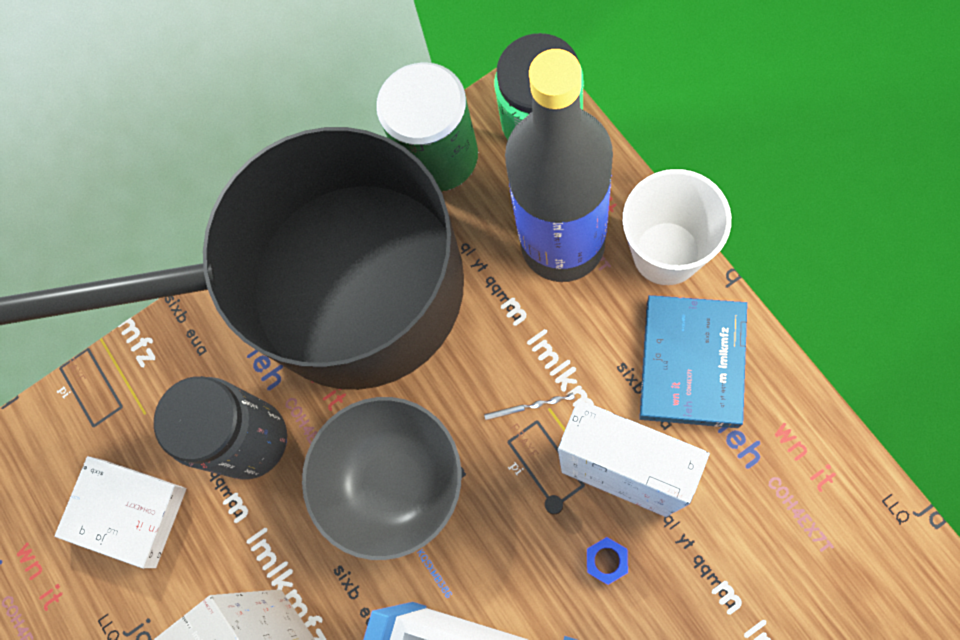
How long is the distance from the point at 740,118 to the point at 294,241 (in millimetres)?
1164

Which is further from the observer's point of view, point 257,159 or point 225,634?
point 257,159

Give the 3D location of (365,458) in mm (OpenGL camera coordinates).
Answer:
(-98, -119, -805)

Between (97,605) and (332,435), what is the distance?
25.2cm

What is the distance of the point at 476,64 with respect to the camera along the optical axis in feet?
6.083

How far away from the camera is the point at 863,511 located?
0.758 m

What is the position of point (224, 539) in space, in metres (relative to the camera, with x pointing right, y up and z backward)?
(-0.219, -0.188, -0.805)

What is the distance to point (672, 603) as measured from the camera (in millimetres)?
755

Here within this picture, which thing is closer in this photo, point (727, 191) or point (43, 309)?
point (43, 309)

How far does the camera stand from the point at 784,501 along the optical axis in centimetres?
76.6

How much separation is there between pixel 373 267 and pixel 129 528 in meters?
0.304

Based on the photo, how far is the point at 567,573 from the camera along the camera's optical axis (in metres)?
0.769

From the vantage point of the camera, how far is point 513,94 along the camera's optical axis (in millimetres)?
778

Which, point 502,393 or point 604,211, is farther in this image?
point 502,393

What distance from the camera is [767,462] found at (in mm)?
775

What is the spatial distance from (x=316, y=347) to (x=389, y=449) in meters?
0.114

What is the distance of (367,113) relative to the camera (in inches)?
59.50
